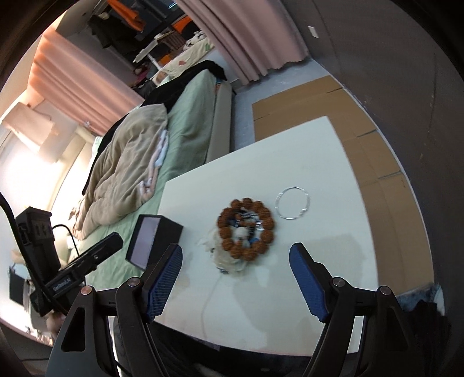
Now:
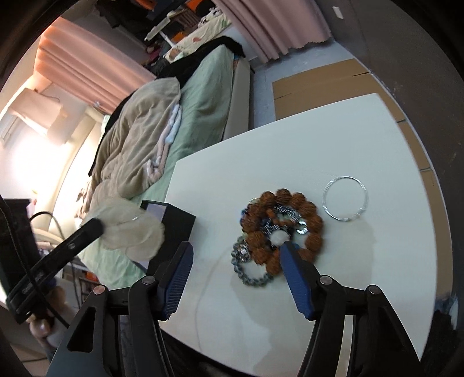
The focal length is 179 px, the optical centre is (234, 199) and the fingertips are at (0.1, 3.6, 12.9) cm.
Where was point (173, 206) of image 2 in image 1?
[166, 218]
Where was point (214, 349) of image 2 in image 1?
[212, 335]
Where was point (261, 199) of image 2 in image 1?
[231, 205]
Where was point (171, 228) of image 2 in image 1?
[163, 236]
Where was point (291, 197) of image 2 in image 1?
[252, 203]
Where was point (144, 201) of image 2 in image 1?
[141, 215]
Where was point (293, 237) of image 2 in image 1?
[254, 233]
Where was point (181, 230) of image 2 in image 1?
[171, 238]
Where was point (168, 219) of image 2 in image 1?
[161, 229]
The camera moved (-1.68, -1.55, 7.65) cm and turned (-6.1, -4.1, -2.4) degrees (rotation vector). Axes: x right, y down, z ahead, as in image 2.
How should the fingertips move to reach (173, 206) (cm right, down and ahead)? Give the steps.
Same point in image 1: (166, 218)
Lens distortion: small
With the camera's turn undone = (166, 218) rotated by (6.1, 4.1, 2.4) degrees = (180, 196)
Shift in y = 196 - 206 = -10 px
Pixels from centre = 196 - 199 = -3 px
Depth = (focal length · move down - pixels from centre · move ahead) / shift = (179 · (-1.55) - (-3) · 7.65) / (-10) = (-277.45 - (-22.95)) / (-10) = -254.5 / (-10) = 25.4 cm
Right of the camera ≈ -9.0 cm
Down from the camera ≈ 1.1 cm
Offset = (right, down, depth) - fingertips = (-9.0, 1.1, 25.4) - (0.1, 3.6, 12.9) = (-9.1, -2.5, 12.5) cm
Would the fingertips close on that exact spot? no
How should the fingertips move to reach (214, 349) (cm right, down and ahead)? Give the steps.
Same point in image 1: (212, 335)
Lens distortion: too large to triangulate
Depth by eye ≈ 17.1 cm
Right of the camera ≈ -2.6 cm
Down from the camera ≈ 19.5 cm
Offset = (right, down, depth) - fingertips = (-2.6, 19.5, 17.1) - (0.1, 3.6, 12.9) = (-2.7, 15.9, 4.2) cm
Would the fingertips close on that exact spot? no
